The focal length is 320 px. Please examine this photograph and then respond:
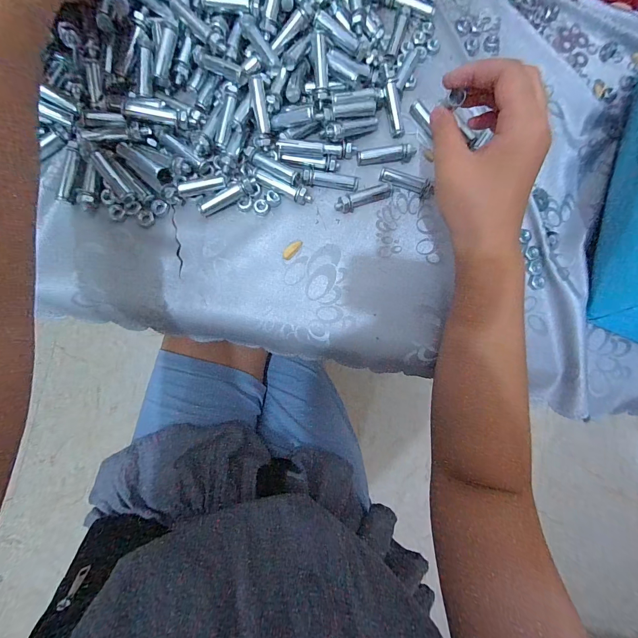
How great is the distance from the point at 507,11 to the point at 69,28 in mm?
404

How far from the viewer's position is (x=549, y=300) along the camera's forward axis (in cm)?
30.0

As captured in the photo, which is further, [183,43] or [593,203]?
[593,203]

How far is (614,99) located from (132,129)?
1.534 ft

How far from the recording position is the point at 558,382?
30.0cm

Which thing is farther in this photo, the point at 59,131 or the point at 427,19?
the point at 427,19

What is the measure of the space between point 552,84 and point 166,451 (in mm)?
582

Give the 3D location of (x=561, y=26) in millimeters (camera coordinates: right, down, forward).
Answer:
(251, -303, 332)

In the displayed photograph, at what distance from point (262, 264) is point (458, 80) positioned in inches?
7.62

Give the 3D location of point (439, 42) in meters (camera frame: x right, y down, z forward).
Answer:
(0.119, -0.273, 0.316)

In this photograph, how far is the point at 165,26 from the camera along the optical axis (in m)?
0.264

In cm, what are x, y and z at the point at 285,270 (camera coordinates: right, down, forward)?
(-3.0, -4.3, 28.4)

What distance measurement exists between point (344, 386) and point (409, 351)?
2.628 ft

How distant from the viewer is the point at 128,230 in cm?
27.3

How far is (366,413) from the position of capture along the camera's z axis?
1.051 metres

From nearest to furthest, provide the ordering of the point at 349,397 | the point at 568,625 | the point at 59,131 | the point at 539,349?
1. the point at 568,625
2. the point at 59,131
3. the point at 539,349
4. the point at 349,397

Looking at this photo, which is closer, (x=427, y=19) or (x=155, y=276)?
(x=155, y=276)

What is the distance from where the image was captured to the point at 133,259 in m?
0.272

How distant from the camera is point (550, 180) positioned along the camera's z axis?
1.055 feet

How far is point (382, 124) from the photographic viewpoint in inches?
11.98

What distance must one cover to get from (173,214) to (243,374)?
0.232 metres

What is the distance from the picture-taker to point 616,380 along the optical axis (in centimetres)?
31.1

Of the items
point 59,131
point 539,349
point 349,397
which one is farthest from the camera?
point 349,397
